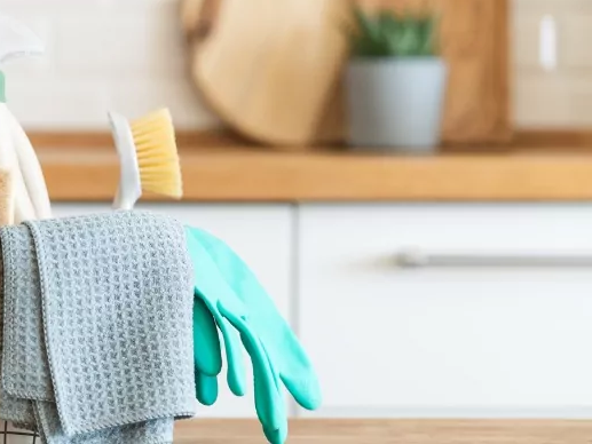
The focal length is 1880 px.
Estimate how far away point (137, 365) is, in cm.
130.1
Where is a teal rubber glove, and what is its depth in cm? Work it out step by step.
Position in the image: (266, 323)
Opposite edges: (190, 227), (318, 405)
Apparent size = sqrt((318 - 190)^2 + (405 - 227)^2) = 219 px
Physical size: about 16.5 cm
Depth = focal length * physical size / apparent size = 1880 * 16.5 / 219 = 141.6 cm
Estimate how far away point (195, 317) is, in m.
1.345
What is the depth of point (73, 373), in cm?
129.3
